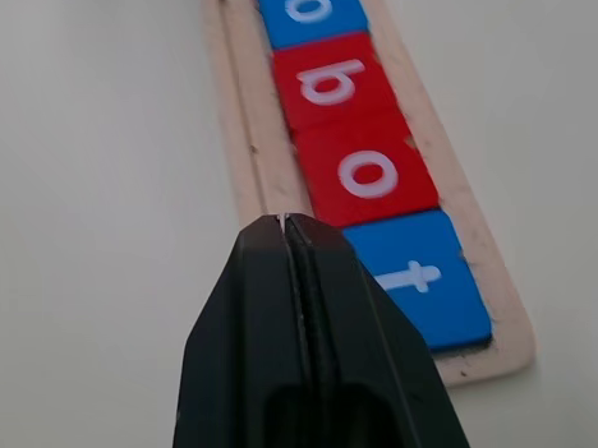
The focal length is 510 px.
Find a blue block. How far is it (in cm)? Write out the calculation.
Location: (410, 252)
Edge pixels: (394, 218), (446, 348)
Apparent size = sqrt((446 - 394)^2 + (348 - 218)^2) = 140 px
True size: about 3.0 cm
Distance = focal length * true size / apparent size = 510 * 3.0 / 140 = 10.9 cm
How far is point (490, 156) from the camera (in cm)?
13.7
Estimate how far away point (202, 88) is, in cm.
16.3
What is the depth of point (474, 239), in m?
0.121
